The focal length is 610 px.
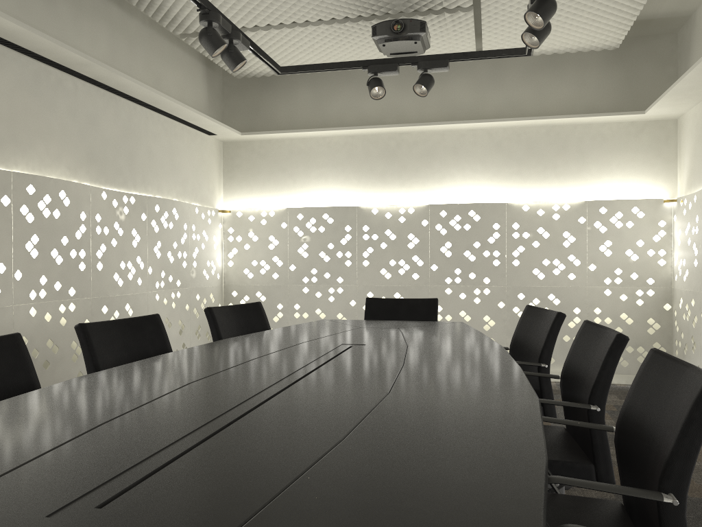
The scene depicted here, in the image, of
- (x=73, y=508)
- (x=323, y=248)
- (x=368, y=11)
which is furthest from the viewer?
(x=323, y=248)

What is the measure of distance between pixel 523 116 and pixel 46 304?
3.66 m

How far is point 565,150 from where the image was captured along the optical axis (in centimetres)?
477

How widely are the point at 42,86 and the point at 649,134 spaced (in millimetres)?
4163

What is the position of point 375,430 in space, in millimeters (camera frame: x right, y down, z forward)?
(46, 313, 1141)

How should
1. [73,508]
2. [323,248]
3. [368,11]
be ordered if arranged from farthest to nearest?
[323,248] > [368,11] > [73,508]

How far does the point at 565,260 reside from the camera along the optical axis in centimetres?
464

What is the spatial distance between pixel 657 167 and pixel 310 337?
3449 millimetres

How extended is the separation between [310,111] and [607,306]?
2884 millimetres

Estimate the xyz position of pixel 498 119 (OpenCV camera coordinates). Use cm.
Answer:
(113, -111, 466)

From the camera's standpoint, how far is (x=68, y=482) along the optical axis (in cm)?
88

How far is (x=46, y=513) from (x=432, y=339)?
179 cm

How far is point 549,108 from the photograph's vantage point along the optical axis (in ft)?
15.7

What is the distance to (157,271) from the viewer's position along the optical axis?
13.9ft

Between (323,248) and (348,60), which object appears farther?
(323,248)

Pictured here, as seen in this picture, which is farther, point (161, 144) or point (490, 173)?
point (490, 173)

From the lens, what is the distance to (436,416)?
124 centimetres

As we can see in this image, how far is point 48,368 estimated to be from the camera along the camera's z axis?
10.5 ft

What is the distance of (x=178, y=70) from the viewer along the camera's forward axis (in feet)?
15.3

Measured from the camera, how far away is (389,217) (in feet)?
16.3

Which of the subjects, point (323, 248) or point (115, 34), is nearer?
point (115, 34)

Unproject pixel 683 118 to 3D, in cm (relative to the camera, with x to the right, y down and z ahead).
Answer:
(244, -106, 446)

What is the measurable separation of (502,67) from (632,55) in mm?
964
